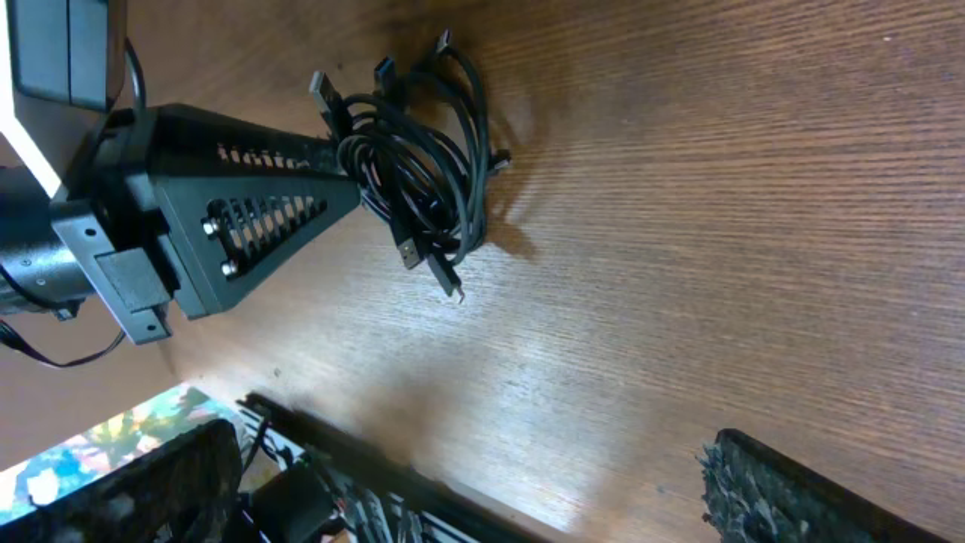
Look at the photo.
> Is the small plug at [441, 266] found on the right side of the jaws from the camera's view? Reply YES or NO.
NO
> how far do the fingers have to go forward to get to the small plug at [441, 266]
In inches, please. A rough figure will do.
Around 6 in
